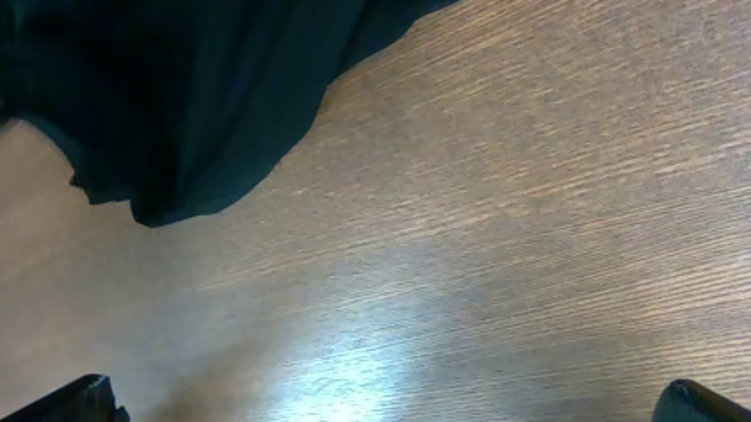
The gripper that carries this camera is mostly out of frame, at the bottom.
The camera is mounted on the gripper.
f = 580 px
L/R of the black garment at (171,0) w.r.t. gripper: left
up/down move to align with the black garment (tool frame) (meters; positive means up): +0.037
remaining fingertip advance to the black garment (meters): 0.260
